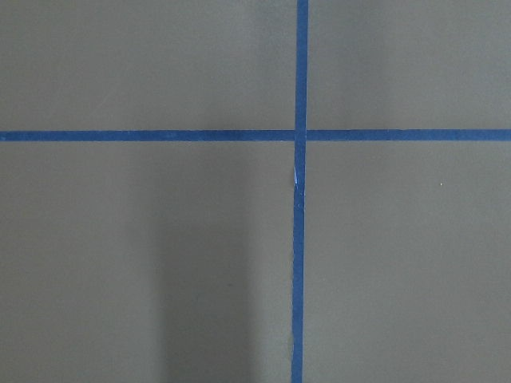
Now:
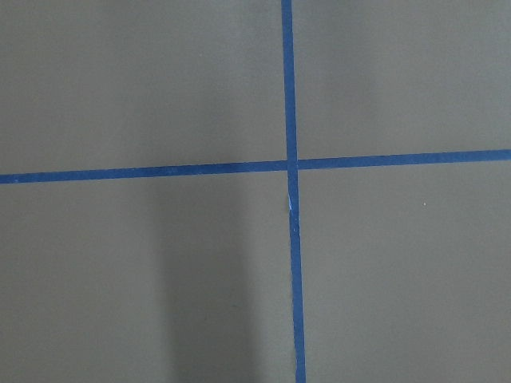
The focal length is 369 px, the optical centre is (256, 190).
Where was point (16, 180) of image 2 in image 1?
[3, 138]
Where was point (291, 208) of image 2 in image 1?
[296, 182]
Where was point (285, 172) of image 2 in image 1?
[292, 143]
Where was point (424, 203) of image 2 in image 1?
[440, 183]
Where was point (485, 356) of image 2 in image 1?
[497, 352]
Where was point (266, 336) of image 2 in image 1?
[262, 318]
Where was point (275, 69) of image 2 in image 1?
[287, 31]
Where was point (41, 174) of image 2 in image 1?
[30, 132]
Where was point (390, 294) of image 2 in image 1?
[399, 279]
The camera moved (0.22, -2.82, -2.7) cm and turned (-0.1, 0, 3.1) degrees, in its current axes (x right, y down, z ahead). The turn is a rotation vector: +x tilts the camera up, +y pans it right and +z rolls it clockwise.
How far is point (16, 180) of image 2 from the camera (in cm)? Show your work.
Same point in image 1: (3, 138)
Lens distortion: small
With the camera's turn undone = (3, 138) rotated by (0.1, 0, -3.1) degrees = (0, 151)
Parallax in y = 151 - 180 = -29 px
Pixels from centre = 151 - 190 = -39 px
Depth = (focal length × move down - pixels from centre × move ahead) / parallax = (369 × (-2.82) - (-39) × (-2.7)) / (-29) = (-1040.58 - 105.3) / (-29) = -1145.88 / (-29) = 39.5 cm
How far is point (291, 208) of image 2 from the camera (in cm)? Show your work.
Same point in image 1: (296, 182)
Lens distortion: small
With the camera's turn undone = (296, 182) rotated by (0.1, 0, -3.1) degrees = (295, 179)
Parallax in y = 179 - 208 = -29 px
Pixels from centre = 179 - 190 = -11 px
Depth = (focal length × move down - pixels from centre × move ahead) / parallax = (369 × (-2.82) - (-11) × (-2.7)) / (-29) = (-1040.58 - 29.7) / (-29) = -1070.28 / (-29) = 36.9 cm
